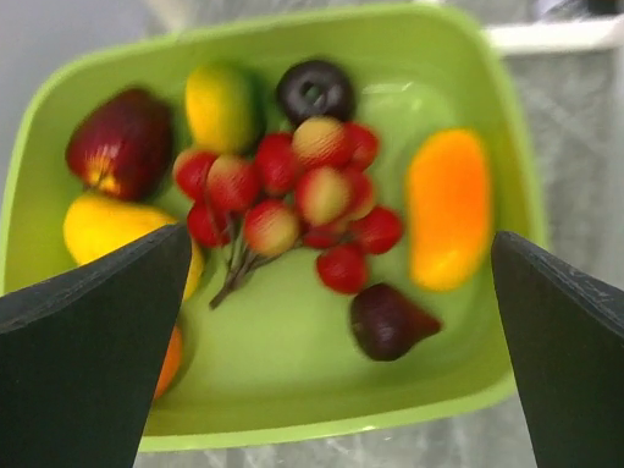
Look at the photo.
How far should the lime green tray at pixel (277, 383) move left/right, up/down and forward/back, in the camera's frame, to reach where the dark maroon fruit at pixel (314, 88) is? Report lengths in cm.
Right 2.6 cm, then up 21.3 cm, then forward 1.0 cm.
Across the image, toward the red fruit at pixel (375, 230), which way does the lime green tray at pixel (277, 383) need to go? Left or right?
Right.
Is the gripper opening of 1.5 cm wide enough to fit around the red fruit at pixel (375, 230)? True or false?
False.
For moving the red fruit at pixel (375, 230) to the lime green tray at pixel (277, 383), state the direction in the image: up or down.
Down.
